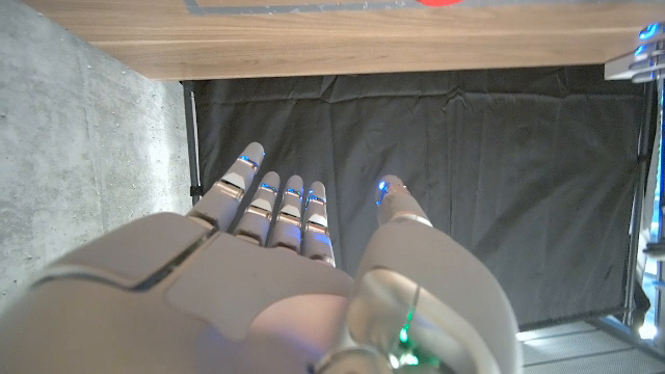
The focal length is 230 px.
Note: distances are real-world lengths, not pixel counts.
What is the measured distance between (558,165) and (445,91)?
0.50 meters

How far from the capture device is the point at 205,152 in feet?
2.10

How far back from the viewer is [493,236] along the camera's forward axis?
0.78 meters

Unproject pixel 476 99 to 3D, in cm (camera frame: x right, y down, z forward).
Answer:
(46.7, -27.2, 72.4)

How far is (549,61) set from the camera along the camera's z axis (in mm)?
662

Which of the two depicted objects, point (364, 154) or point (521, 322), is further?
point (521, 322)

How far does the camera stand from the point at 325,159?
0.67 meters

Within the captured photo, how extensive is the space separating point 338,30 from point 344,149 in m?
0.28

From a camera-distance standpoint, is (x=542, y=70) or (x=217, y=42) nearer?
(x=217, y=42)

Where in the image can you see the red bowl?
(441,2)

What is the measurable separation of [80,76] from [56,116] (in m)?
0.09

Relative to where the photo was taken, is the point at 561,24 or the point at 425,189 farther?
the point at 425,189

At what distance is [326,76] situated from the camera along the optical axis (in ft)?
2.12

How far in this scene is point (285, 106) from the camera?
25.19 inches

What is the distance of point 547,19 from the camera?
0.46 meters

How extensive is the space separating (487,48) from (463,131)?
0.749 ft

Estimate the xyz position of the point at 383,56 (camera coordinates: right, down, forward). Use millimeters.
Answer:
(135, -305, 557)

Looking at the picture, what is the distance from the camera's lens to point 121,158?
1.588 feet
